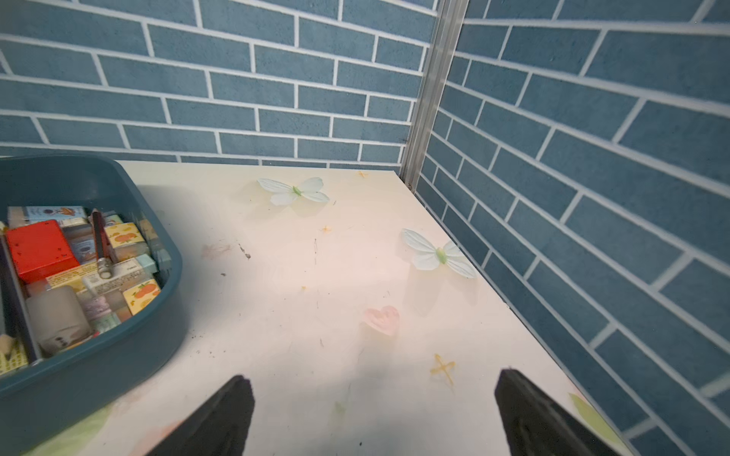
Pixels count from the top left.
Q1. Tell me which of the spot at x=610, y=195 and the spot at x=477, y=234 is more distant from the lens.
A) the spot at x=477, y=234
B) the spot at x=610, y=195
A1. A

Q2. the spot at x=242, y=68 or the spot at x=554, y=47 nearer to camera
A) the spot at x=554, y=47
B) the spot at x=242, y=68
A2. A

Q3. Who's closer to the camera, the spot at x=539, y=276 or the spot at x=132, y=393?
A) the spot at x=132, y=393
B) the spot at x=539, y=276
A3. A

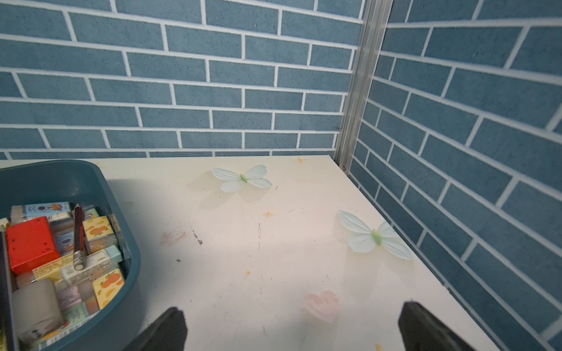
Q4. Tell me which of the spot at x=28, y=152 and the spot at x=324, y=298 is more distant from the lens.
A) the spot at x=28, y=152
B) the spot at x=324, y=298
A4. A

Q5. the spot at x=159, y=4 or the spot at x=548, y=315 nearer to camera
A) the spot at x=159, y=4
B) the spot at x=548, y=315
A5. B

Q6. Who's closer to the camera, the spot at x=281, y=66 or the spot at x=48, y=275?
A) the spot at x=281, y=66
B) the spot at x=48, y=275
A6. B

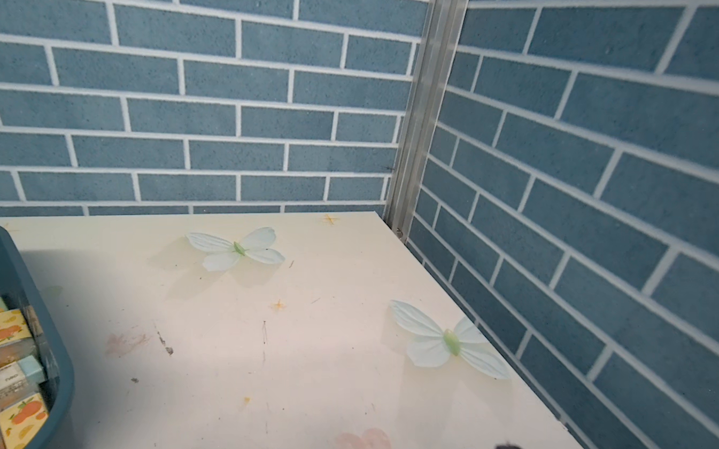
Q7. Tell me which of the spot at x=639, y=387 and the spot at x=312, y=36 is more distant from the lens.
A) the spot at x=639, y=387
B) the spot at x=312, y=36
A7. B

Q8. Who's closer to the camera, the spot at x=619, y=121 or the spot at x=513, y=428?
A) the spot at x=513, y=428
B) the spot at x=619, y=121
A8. A

